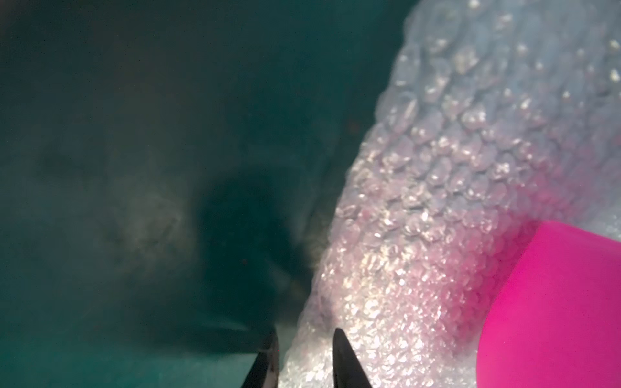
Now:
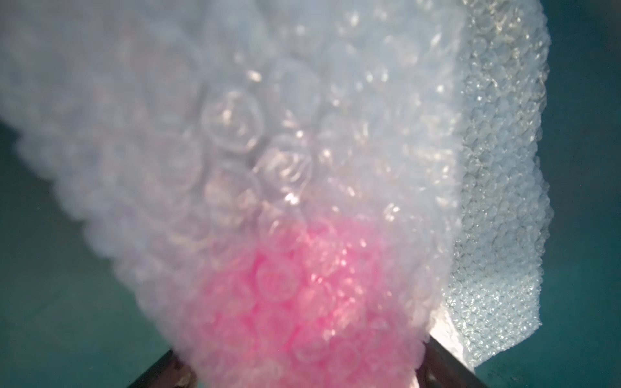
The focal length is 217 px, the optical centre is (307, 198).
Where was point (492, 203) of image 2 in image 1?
out of view
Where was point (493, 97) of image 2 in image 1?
out of view
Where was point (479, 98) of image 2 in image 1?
out of view
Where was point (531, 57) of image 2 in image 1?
out of view
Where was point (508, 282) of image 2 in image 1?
out of view
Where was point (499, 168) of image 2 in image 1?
out of view
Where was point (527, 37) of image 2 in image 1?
out of view
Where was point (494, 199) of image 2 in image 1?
out of view
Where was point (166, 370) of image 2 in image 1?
on the gripper
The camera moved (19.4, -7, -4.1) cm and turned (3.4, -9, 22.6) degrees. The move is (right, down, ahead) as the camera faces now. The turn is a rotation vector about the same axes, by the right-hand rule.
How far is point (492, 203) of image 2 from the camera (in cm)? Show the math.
Same point in image 1: out of view, so can't triangulate
Estimated depth ~ 14.7 cm
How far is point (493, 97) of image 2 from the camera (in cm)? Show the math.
Same point in image 1: out of view, so can't triangulate
Estimated depth ~ 12.3 cm
